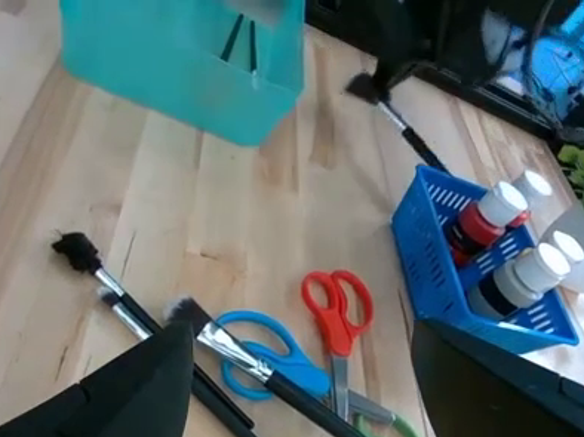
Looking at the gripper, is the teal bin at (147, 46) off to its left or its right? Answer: left
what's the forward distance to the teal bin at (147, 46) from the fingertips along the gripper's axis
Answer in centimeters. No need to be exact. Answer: 28cm
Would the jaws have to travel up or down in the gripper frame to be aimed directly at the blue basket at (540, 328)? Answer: down
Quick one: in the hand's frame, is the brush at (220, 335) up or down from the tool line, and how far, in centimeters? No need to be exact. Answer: down 8cm
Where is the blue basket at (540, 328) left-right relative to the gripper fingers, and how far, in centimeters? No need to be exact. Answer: right 20cm
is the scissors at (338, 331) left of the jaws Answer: no
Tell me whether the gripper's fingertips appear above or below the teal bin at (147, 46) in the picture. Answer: below
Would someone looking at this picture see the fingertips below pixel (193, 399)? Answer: no
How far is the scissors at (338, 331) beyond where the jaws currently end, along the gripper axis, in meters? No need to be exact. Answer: 0.19m
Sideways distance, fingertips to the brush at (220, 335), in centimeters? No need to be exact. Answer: left 4cm
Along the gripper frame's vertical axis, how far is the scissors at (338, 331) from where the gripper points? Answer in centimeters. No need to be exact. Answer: down 10cm
